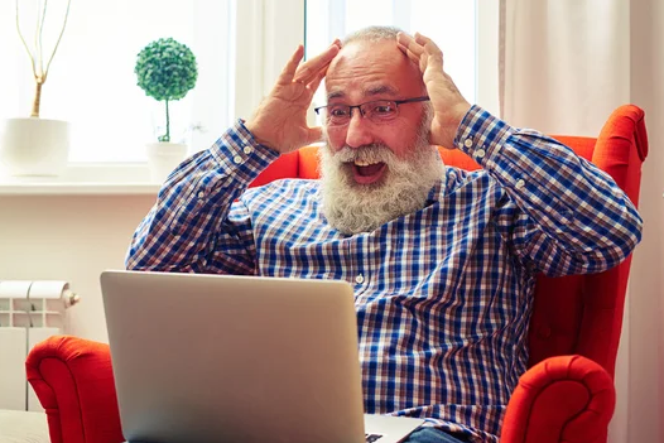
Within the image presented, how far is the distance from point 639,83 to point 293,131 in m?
0.90

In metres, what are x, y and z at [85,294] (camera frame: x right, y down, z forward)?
(-0.70, 0.21, 2.43)

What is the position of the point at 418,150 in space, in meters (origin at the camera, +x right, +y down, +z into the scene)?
(0.17, -0.14, 1.69)

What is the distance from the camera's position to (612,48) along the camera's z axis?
1.97m

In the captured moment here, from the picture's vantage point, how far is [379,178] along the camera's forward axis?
167 cm

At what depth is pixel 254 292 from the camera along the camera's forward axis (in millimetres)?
1026

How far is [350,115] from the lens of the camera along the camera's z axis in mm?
1674

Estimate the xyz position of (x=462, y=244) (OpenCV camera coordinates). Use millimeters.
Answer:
(235, 41, 1543)

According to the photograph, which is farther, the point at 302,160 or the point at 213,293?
the point at 302,160

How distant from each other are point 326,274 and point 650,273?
0.89 metres

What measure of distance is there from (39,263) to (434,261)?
1.36m

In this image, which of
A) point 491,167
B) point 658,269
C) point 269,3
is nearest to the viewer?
point 491,167

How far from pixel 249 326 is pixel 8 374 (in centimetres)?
150

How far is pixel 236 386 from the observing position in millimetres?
1065

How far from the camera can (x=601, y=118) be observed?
1.99 m

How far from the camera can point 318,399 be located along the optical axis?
103 centimetres

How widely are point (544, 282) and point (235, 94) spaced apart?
110cm

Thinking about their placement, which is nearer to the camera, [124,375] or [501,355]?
[124,375]

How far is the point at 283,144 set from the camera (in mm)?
1704

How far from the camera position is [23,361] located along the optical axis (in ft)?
7.49

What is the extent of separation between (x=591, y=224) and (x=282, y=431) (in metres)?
0.68

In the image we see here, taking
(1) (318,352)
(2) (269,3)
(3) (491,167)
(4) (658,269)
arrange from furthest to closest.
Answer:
1. (2) (269,3)
2. (4) (658,269)
3. (3) (491,167)
4. (1) (318,352)
